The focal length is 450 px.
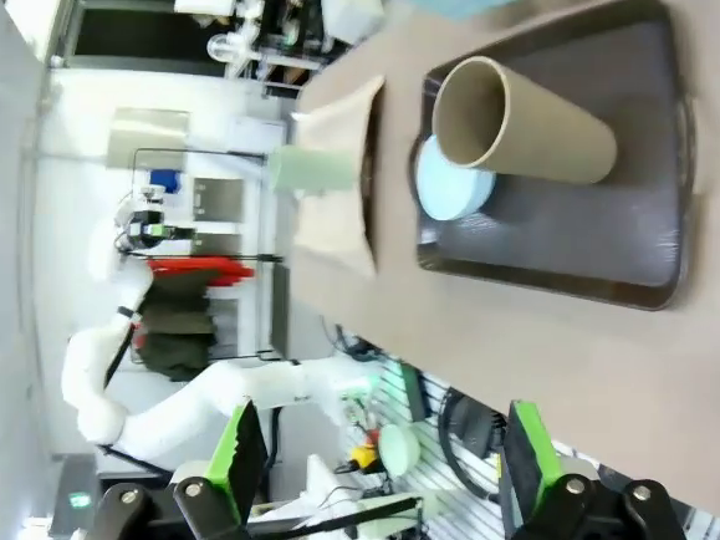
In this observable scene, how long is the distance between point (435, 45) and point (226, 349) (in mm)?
4165

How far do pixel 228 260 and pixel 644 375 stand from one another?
4.086 metres

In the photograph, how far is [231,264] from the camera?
13.580ft

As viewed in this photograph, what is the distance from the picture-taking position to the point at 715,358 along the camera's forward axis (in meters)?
0.274

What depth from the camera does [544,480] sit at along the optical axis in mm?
89

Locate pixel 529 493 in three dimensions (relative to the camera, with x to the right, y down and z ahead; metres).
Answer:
(0.042, 0.055, 0.097)

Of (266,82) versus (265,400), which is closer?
(265,400)

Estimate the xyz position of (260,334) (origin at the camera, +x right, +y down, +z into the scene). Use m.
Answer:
(-1.013, 0.645, 4.477)

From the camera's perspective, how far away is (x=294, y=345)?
4.026 meters

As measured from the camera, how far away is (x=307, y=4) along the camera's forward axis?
278.1cm

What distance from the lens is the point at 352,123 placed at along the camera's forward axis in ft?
2.739

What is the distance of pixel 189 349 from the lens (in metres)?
3.921

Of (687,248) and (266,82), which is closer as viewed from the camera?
(687,248)

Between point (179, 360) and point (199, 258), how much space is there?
0.960m

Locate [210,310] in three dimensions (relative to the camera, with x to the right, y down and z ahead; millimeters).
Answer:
(-1459, 387, 4236)

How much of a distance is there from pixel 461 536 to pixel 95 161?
13.684 ft

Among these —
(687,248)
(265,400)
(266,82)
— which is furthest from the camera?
(266,82)

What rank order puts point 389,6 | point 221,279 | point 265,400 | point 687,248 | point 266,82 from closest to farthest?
point 687,248 < point 265,400 < point 389,6 < point 266,82 < point 221,279

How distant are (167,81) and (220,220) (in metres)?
1.456

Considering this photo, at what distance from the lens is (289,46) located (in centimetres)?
283.6

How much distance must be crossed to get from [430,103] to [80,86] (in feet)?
13.748

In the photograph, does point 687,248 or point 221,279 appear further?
point 221,279

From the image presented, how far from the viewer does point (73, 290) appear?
3.677 m
